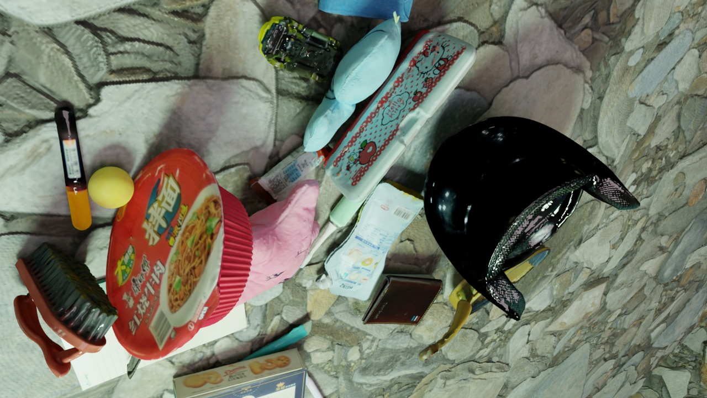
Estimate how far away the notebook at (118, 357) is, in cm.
61.4
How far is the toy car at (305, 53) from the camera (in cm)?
52.0
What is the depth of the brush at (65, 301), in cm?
46.7
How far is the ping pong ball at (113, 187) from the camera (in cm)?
48.7
